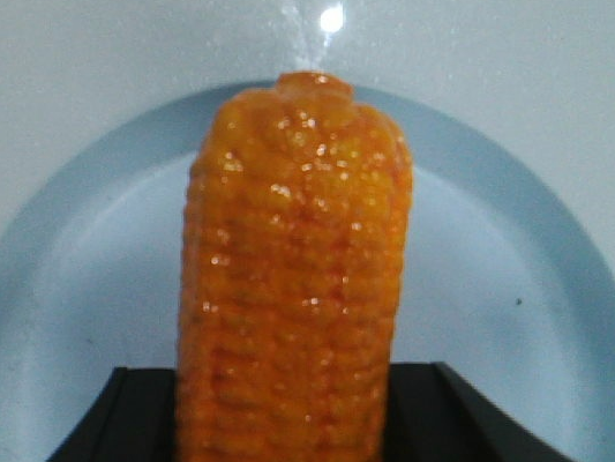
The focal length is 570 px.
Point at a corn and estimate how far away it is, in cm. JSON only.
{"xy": [301, 177], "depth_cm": 9.2}
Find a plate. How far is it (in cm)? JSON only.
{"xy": [511, 298], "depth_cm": 16.7}
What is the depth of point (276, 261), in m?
0.093
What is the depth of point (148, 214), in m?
0.173
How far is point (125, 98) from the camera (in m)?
0.179
